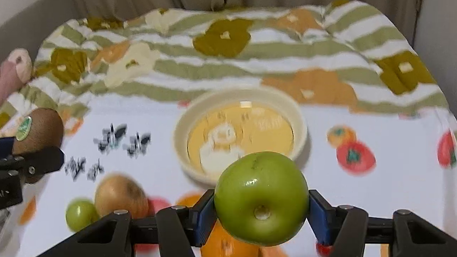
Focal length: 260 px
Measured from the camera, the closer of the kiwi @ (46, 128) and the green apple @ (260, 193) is the green apple.
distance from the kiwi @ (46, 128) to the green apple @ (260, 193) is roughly 6.6 inches
